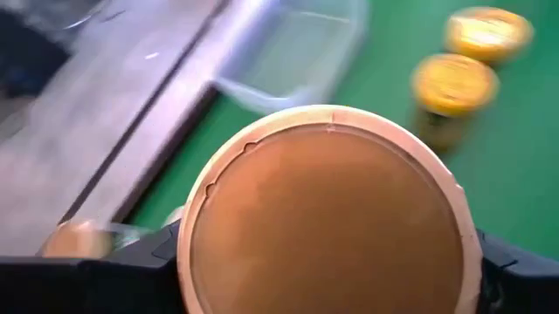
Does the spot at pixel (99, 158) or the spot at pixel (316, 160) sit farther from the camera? the spot at pixel (99, 158)
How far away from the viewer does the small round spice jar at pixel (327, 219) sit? approximately 57 millimeters
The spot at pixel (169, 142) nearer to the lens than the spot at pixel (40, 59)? yes
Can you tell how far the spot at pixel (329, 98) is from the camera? approximately 366 millimeters
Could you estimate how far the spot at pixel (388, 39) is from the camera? approximately 381 millimeters
